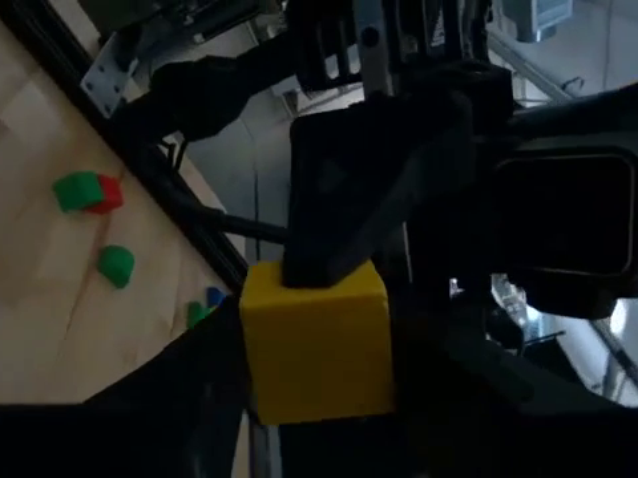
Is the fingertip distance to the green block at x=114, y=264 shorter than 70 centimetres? Yep.
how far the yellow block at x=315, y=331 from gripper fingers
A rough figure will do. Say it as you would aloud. Two centimetres.
